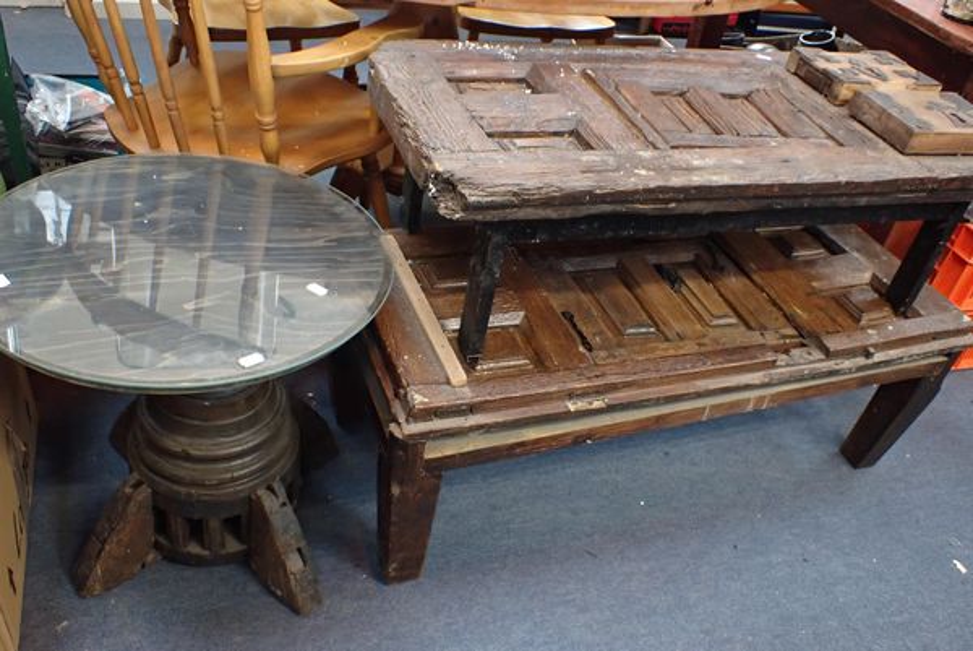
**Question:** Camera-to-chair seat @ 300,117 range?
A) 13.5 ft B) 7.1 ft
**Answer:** B

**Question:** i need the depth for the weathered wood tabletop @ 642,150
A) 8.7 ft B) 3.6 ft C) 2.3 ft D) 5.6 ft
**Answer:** D

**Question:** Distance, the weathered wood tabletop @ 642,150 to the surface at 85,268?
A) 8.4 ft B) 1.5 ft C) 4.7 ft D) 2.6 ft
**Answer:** D

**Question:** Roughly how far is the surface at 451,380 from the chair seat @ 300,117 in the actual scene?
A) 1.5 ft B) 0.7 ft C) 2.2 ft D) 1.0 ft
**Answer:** C

